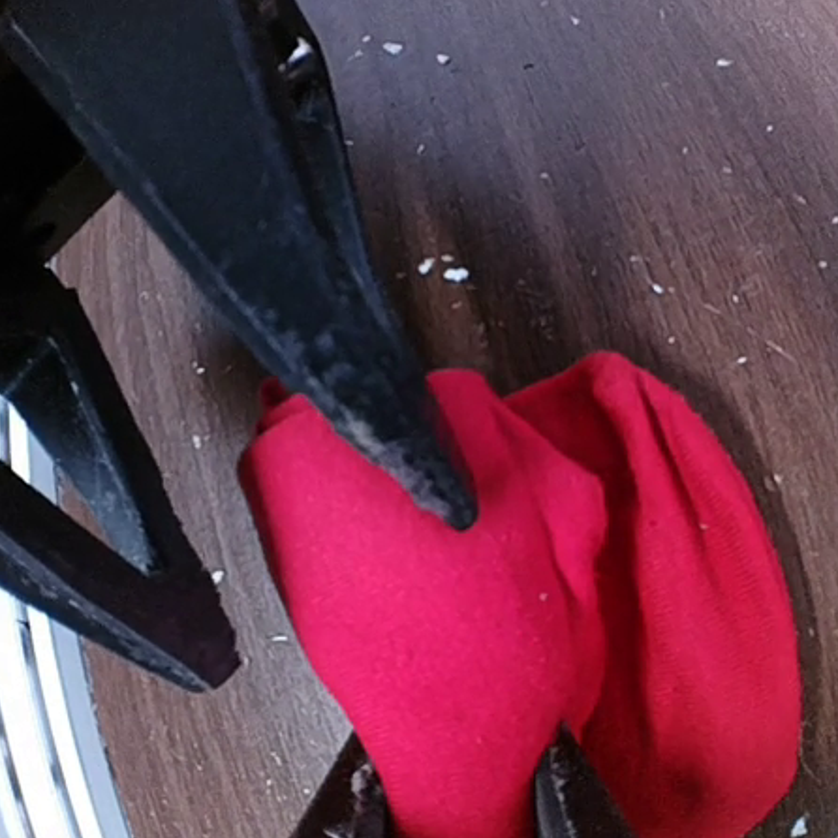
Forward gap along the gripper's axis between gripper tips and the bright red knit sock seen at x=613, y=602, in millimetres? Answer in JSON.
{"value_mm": 8}
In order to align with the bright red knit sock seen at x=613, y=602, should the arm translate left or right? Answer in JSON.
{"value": "right"}
